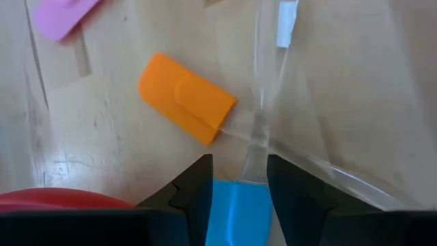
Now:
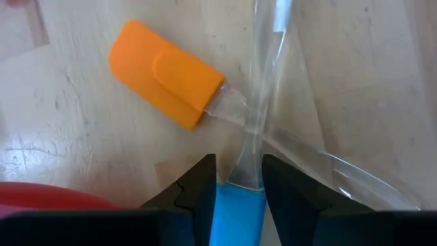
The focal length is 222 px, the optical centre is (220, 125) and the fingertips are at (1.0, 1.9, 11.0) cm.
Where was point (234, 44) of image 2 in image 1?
[245, 71]
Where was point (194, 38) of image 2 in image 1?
[210, 68]
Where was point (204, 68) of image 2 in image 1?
[219, 93]
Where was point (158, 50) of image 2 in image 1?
[179, 77]
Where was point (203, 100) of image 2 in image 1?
[218, 119]
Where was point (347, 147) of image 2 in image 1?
[349, 159]
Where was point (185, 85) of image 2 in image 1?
[203, 107]
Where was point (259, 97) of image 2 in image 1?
[264, 114]
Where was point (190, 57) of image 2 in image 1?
[207, 84]
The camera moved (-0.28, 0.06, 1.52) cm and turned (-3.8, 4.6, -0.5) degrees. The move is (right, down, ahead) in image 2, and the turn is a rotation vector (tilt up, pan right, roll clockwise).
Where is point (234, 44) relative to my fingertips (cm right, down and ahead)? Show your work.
Same point in image 1: (245, 71)
Lens distortion: small
With the camera's turn undone = (245, 71) rotated by (3.8, -4.6, 0.5) degrees = (228, 56)
Parallax in y = 56 - 44 = 12 px
Pixels from centre = 56 - 125 = -69 px
Depth = (focal length · move down - pixels from centre · move ahead) / parallax = (222 · 0.06 - (-69) · 1.52) / 12 = (13.32 - (-104.88)) / 12 = 118.2 / 12 = 9.8 cm
Right of the camera = (x - centre x) · depth / focal length = (234 - 220) · 9.8 / 222 = 0.6 cm
Down from the camera = (y - centre y) · depth / focal length = (44 - 125) · 9.8 / 222 = -3.6 cm
Offset = (right, down, depth) - fingertips = (0.6, -3.6, 9.8) - (1.0, 1.9, 11.0) = (-0.4, -5.5, -1.2) cm
Would the fingertips close on that exact spot? no
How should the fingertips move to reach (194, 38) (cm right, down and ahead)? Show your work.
Same point in image 1: (210, 68)
Lens distortion: small
With the camera's turn undone = (210, 68) rotated by (3.8, -4.6, 0.5) degrees = (192, 51)
Parallax in y = 51 - 38 = 13 px
Pixels from centre = 51 - 125 = -74 px
Depth = (focal length · move down - pixels from centre · move ahead) / parallax = (222 · 0.06 - (-74) · 1.52) / 13 = (13.32 - (-112.48)) / 13 = 125.8 / 13 = 9.7 cm
Right of the camera = (x - centre x) · depth / focal length = (194 - 220) · 9.7 / 222 = -1.1 cm
Down from the camera = (y - centre y) · depth / focal length = (38 - 125) · 9.7 / 222 = -3.8 cm
Offset = (right, down, depth) - fingertips = (-1.1, -3.8, 9.7) - (1.0, 1.9, 11.0) = (-2.1, -5.7, -1.3) cm
Would the fingertips close on that exact spot? no
